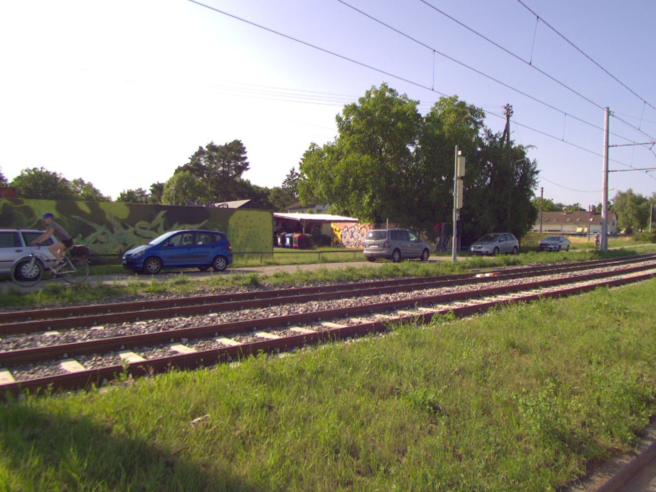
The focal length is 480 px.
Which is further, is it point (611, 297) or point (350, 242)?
point (350, 242)

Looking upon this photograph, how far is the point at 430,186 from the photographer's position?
124 ft

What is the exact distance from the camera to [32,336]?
20.7 ft

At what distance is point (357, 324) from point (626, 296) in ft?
17.2

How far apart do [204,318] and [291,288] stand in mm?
4097

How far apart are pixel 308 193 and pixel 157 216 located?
678 inches

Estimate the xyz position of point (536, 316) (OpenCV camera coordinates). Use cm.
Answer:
(281, 92, 646)

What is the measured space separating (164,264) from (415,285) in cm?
873

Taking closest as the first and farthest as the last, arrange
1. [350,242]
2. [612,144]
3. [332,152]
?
[612,144], [332,152], [350,242]

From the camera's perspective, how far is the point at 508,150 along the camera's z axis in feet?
125

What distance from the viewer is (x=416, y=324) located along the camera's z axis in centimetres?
729

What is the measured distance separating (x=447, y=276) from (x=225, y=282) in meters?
7.79

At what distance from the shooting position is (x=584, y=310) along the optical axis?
7470 millimetres

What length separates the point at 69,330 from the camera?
23.5 ft

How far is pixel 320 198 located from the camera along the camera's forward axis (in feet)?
133

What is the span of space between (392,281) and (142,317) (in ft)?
26.6

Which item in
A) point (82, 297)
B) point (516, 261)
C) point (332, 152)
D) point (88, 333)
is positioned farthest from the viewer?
point (332, 152)

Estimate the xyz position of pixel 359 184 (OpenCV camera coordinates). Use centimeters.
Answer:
(237, -444, 3605)

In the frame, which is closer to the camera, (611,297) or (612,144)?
(611,297)

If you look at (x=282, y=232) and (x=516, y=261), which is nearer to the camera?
(x=516, y=261)

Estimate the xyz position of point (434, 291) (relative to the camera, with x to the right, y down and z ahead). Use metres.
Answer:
(2.59, 1.06, 11.65)

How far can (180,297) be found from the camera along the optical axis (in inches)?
413

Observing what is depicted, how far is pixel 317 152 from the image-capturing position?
41787 millimetres
